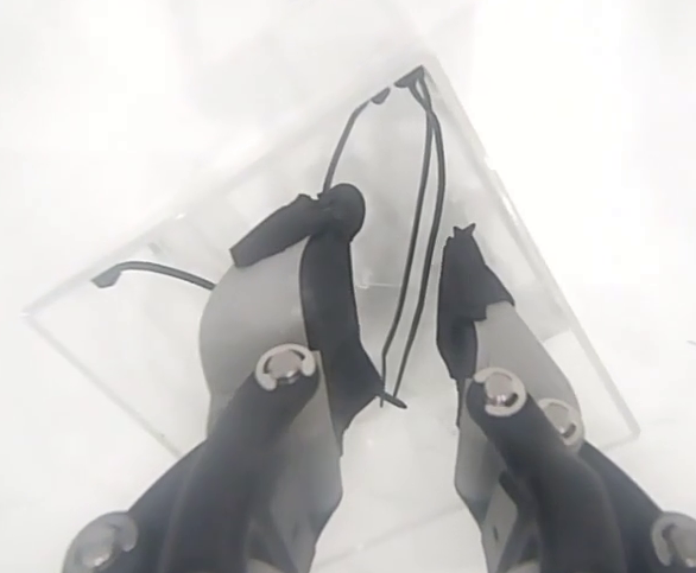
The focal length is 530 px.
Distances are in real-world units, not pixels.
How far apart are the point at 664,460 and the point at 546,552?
0.434 ft

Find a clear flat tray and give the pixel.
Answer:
(581, 368)

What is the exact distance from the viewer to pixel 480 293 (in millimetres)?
116

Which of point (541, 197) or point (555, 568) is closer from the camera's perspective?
point (555, 568)

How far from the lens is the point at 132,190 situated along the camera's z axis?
143 mm

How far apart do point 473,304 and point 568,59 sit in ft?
0.203

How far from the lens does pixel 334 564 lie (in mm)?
204

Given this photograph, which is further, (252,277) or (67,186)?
(67,186)

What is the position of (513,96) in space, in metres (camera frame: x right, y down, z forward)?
(0.041, -0.046, 0.121)

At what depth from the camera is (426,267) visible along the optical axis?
145mm

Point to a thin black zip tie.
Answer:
(441, 184)

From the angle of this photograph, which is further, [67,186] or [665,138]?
[67,186]

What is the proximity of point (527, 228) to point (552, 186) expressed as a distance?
13mm

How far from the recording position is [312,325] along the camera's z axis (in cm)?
10.4

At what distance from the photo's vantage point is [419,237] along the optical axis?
0.141 meters

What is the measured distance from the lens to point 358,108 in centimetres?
12.7

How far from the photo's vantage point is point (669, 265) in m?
0.137

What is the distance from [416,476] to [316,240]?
0.340 feet

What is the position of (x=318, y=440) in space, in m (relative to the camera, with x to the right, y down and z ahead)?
(-0.004, 0.025, 0.091)
